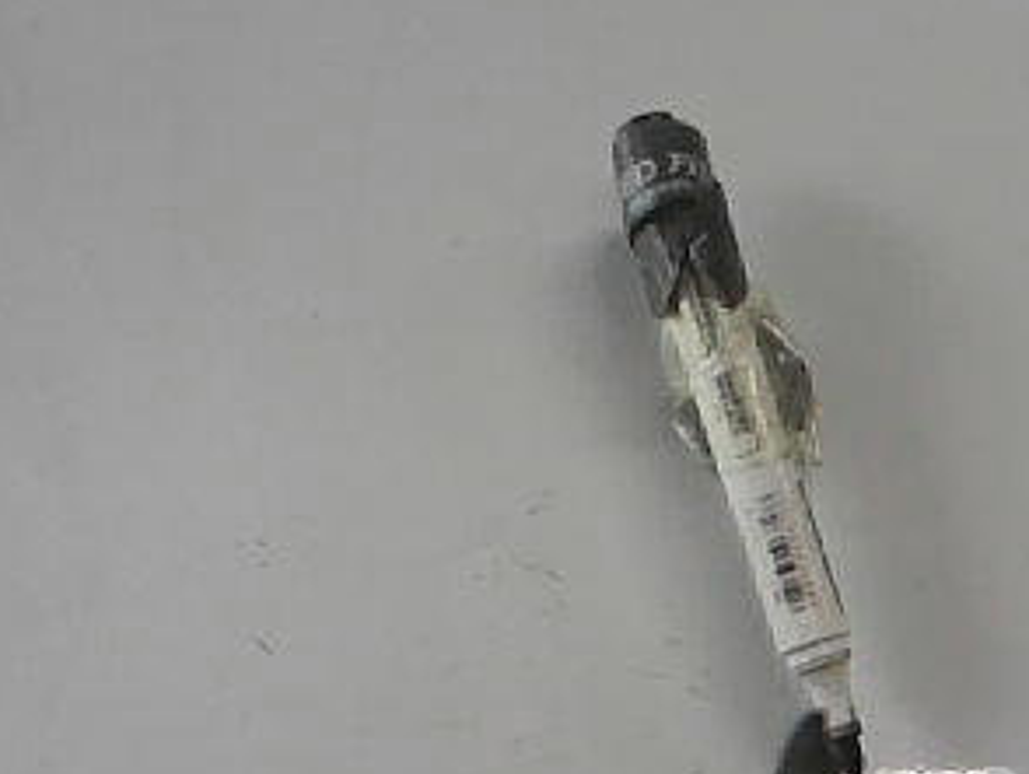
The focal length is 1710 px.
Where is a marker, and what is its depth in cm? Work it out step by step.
Location: (740, 379)
Opposite edges: (666, 115), (837, 754)
Span in the image = sqrt((837 - 666)**2 + (754 - 115)**2) = 661 px
Actual span ~ 13.0 cm
Distance from the camera = focal length * actual span / span in the image = 1710 * 13.0 / 661 = 33.6 cm
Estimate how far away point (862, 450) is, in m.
0.36
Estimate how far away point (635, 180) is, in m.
0.34
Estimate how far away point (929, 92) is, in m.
0.37
